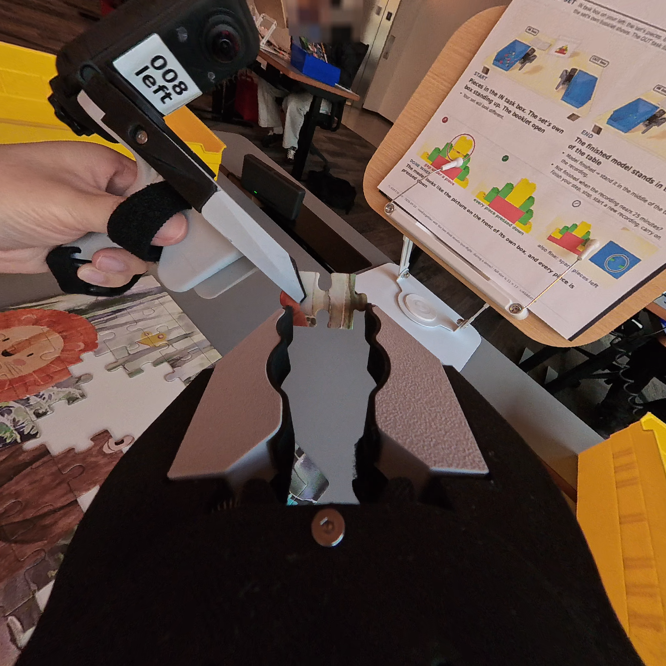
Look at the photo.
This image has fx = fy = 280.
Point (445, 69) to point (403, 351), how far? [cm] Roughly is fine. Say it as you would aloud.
forty centimetres
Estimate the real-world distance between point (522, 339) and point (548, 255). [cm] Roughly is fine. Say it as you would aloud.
two hundred seventeen centimetres
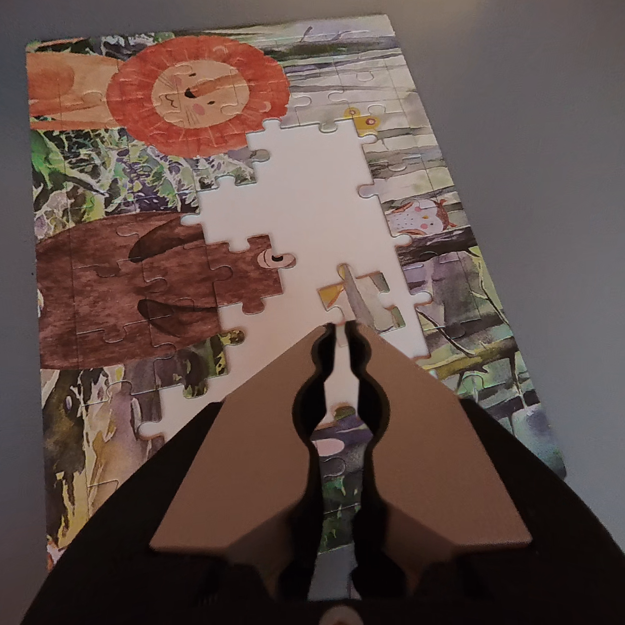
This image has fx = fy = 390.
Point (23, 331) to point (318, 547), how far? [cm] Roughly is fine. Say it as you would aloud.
sixteen centimetres
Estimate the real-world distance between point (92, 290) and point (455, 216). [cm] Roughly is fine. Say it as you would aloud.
nineteen centimetres
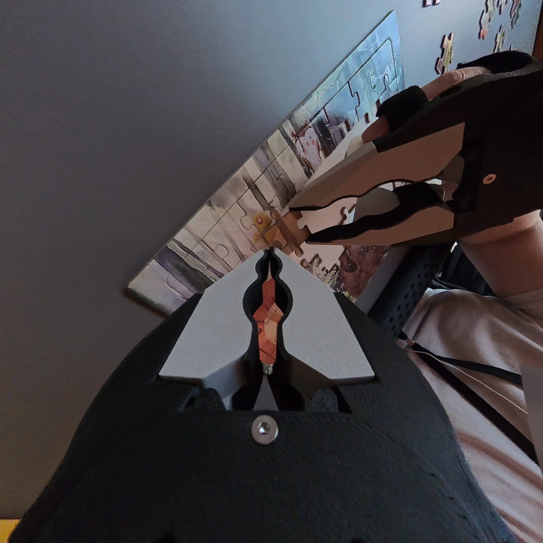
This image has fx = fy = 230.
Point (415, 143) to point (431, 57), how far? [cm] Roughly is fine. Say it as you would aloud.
twenty-two centimetres
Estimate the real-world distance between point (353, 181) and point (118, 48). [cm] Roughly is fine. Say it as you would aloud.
thirteen centimetres
